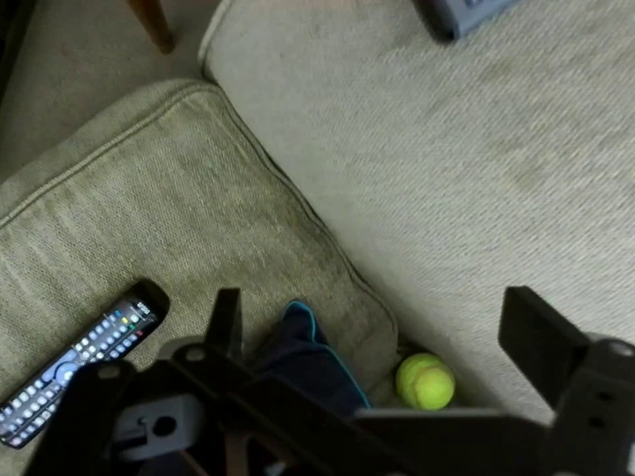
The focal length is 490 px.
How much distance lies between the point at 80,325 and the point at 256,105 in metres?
0.276

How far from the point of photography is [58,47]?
0.805 meters

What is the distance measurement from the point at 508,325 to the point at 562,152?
0.535ft

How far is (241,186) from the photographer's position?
1.601ft

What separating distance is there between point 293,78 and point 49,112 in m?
0.641

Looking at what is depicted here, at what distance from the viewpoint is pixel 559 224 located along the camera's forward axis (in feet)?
0.989

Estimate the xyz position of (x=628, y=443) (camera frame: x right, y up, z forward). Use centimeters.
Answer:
(5.1, -3.4, 8.4)

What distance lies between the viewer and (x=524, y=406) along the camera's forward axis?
440 millimetres

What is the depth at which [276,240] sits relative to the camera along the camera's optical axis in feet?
1.655

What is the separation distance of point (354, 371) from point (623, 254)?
0.316 meters

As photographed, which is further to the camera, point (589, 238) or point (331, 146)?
point (331, 146)

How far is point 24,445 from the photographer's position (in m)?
0.457

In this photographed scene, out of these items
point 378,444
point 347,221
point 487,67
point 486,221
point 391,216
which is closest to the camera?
point 378,444

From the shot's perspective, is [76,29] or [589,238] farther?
[76,29]

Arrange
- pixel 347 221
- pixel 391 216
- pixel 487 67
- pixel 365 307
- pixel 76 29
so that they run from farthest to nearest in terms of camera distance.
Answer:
1. pixel 76 29
2. pixel 365 307
3. pixel 347 221
4. pixel 391 216
5. pixel 487 67

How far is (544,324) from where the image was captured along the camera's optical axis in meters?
0.139

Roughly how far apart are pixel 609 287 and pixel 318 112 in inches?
8.85

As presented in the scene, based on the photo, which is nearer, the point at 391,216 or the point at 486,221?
the point at 486,221

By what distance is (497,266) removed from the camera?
0.336 metres

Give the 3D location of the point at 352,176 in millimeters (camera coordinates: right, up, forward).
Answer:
(27, 48, 388)

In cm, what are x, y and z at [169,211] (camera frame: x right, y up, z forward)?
(-14.7, 2.6, 47.1)

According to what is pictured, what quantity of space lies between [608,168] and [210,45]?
1.147ft

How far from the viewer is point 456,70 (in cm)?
28.2
